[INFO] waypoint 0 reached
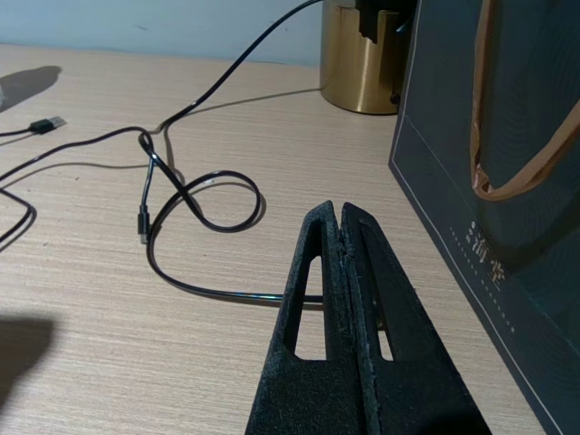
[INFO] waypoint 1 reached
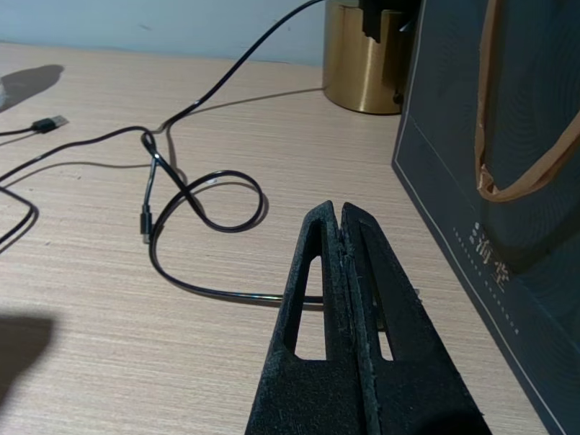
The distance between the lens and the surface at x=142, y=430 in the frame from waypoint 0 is 22.9 centimetres.
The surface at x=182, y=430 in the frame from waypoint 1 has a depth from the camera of 22.9 centimetres.
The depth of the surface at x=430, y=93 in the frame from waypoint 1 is 31.8 centimetres.
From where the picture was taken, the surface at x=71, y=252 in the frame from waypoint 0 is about 32.5 centimetres away.
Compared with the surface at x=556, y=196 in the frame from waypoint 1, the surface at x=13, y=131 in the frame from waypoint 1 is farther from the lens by 21.8 centimetres.
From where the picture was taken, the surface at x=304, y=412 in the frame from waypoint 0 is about 7.1 centimetres away.
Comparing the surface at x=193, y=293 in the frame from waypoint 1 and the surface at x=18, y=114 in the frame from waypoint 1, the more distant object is the surface at x=18, y=114 in the frame from waypoint 1.
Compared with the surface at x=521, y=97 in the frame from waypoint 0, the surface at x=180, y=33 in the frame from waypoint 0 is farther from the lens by 35.8 centimetres.
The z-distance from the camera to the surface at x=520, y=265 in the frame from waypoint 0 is 23.9 centimetres.
